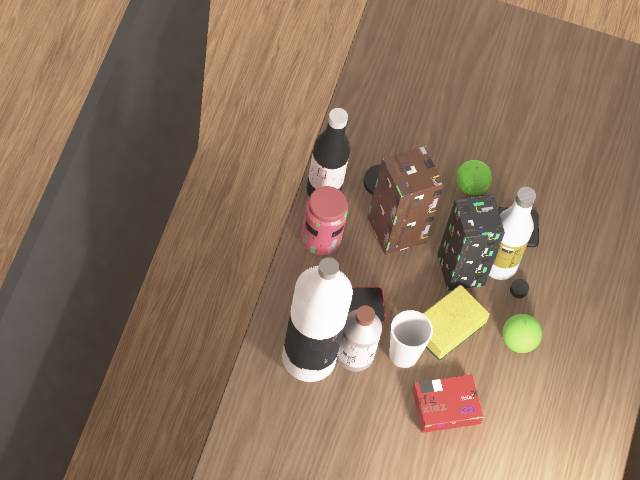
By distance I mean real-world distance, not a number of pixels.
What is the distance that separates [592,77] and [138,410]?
46.76 inches

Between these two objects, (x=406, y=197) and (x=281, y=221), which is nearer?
(x=406, y=197)

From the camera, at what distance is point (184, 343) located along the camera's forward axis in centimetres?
397.6

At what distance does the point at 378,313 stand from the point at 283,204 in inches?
43.04

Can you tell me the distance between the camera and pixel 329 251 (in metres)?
3.15

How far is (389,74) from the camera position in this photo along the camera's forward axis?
3355 millimetres

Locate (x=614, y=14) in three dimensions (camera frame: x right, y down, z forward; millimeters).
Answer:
(707, -541, 4520)

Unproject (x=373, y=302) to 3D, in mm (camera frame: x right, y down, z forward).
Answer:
(89, 103, 3117)

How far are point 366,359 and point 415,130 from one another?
48.1cm

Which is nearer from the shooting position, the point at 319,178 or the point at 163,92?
the point at 319,178

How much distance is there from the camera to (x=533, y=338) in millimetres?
3065

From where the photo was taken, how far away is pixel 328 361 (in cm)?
299.5

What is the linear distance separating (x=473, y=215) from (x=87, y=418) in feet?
3.89

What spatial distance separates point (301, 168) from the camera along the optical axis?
421.8 cm

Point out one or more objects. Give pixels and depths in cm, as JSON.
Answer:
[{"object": "cap", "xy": [519, 288], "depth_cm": 315.1}, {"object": "box", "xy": [447, 403], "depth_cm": 301.7}]

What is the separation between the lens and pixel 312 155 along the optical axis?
312.9 centimetres

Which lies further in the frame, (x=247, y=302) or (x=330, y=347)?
(x=247, y=302)

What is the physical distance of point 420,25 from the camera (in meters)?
3.42
